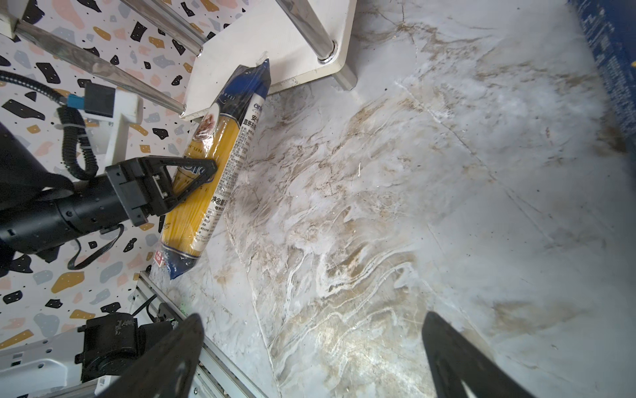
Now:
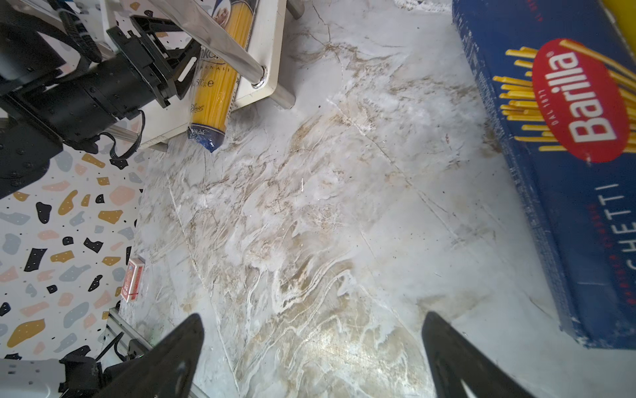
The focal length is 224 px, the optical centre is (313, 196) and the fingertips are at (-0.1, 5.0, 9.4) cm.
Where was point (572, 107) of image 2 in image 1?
out of view
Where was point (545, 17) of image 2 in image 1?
out of view
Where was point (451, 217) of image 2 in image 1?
[546, 219]
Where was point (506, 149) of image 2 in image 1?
out of view
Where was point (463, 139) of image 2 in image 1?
[570, 134]
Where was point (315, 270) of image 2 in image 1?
[368, 258]
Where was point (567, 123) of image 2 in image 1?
out of view
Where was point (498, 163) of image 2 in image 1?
[616, 164]
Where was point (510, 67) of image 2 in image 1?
out of view
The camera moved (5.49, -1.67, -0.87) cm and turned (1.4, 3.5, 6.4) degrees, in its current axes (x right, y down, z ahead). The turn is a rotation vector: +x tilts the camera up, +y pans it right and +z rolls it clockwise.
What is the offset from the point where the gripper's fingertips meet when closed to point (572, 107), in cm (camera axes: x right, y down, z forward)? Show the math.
Same point in image 1: out of view, so can't triangulate
Depth ≈ 14.1 cm
Right of the camera ≈ 16.4 cm
Down from the camera ≈ -5.2 cm
From the fingertips = (right, down, depth) − fingertips = (16.4, -5.2, 14.1) − (-0.1, 5.0, 9.4) = (16.5, -10.2, 4.7) cm
Between the fingers? no
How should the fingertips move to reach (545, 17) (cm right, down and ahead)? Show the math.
Same point in image 1: out of view, so can't triangulate
Depth ≈ 15.8 cm
Right of the camera ≈ 16.4 cm
Down from the camera ≈ -11.8 cm
From the fingertips = (right, down, depth) − fingertips = (16.4, -11.8, 15.8) − (-0.1, 5.0, 9.4) = (16.5, -16.8, 6.4) cm
Between the fingers? no
